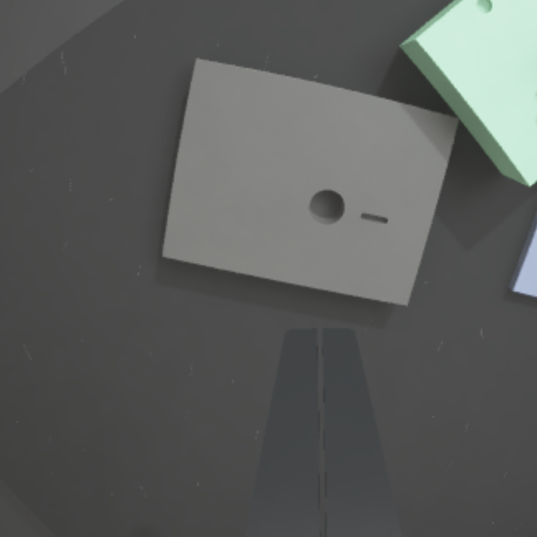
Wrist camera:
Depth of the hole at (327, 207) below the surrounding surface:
17 mm
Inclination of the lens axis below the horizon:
70°
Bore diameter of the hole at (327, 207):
22 mm
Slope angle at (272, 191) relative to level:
0°
